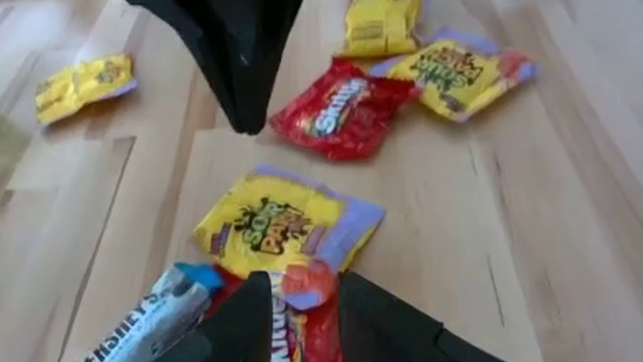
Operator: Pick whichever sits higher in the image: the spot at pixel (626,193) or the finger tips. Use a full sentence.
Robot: The spot at pixel (626,193) is higher in the image.
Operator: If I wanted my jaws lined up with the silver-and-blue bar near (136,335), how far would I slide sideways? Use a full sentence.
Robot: Seen from the wrist camera, the silver-and-blue bar near (136,335) is offset from the fingertips by 68 millimetres to the left.
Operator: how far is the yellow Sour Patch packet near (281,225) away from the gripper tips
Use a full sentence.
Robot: Measured at the fingertips, my distance to the yellow Sour Patch packet near (281,225) is 125 millimetres.
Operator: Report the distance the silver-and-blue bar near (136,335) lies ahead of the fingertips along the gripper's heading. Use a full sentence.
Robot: In the gripper's forward direction, the gap from the tips to the silver-and-blue bar near (136,335) measures 72 millimetres.
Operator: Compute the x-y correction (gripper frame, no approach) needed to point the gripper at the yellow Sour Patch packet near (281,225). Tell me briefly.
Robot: Shift 1 millimetre to the left and 31 millimetres down.
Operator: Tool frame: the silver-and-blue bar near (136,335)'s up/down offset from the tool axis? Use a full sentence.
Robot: The gripper's vertical error to the silver-and-blue bar near (136,335), expressed in its own frame, is 65 millimetres down.
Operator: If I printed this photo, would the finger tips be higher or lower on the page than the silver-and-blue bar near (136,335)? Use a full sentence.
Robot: The finger tips are higher in the photo.
